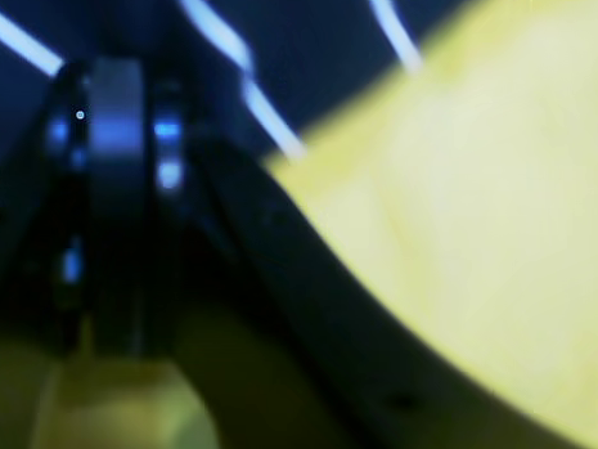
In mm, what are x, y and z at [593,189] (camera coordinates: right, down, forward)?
(61, -9, 172)

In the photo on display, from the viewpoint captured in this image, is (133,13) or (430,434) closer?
(430,434)

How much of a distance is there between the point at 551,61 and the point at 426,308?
0.06 meters

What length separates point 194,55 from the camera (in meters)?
0.13

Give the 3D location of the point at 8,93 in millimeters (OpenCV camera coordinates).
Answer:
(-53, -24, 120)

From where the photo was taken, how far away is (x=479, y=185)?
0.16 metres

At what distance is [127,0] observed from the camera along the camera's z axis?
127mm

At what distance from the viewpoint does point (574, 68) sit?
0.17 m

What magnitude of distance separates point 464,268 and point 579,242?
28 millimetres

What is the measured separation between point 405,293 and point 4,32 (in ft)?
0.31

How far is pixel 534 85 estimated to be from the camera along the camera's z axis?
0.539 ft

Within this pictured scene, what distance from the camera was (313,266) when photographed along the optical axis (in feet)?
0.25

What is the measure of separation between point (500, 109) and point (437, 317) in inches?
1.79

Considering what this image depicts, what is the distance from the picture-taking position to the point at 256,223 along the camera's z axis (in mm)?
83

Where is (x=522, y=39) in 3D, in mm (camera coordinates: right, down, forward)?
(46, -40, 162)

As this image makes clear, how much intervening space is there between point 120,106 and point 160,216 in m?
0.02

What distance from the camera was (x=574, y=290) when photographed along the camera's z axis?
0.17 meters

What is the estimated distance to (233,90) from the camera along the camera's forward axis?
0.14 metres

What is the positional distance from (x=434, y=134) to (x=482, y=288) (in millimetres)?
34
